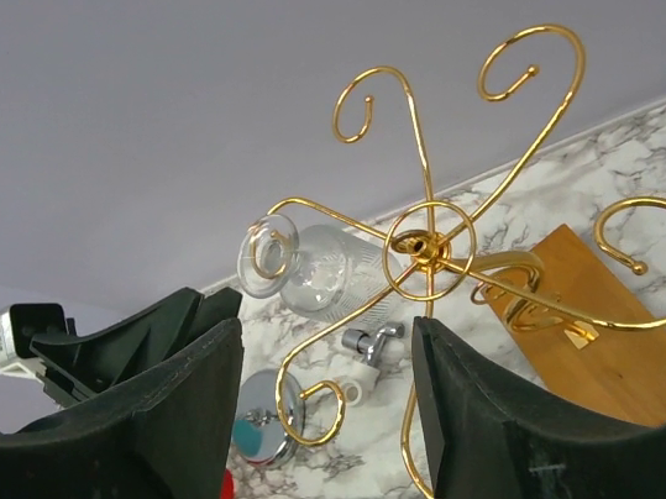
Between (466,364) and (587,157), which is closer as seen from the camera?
(466,364)

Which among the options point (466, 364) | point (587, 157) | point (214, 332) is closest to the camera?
point (466, 364)

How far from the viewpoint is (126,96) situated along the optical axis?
1.660 feet

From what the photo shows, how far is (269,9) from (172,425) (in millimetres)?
406

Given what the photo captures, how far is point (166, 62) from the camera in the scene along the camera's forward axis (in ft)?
1.533

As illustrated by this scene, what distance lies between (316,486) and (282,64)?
53.3cm

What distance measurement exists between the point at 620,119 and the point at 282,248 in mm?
447

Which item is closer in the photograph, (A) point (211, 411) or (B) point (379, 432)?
(A) point (211, 411)

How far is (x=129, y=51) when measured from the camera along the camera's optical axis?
1.489ft

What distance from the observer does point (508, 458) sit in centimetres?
6.2

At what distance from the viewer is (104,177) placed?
63.0 cm

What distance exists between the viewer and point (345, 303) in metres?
0.333

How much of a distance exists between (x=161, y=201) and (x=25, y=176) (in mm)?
164

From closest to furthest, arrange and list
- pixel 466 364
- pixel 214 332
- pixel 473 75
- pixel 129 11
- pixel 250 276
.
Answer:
pixel 466 364, pixel 214 332, pixel 250 276, pixel 129 11, pixel 473 75

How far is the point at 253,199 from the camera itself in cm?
69.5

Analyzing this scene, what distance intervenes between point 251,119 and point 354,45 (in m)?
0.148

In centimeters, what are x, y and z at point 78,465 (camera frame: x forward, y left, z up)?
(6.0, 3.2, -2.7)

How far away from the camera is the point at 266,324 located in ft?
2.677

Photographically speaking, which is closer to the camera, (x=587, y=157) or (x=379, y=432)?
(x=587, y=157)

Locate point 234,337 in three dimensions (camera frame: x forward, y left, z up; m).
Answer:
(0.135, 0.027, -0.025)

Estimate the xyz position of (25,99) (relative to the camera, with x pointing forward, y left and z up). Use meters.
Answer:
(0.501, 0.312, 0.152)

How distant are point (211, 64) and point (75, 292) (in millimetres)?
687

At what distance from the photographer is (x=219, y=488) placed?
0.118m
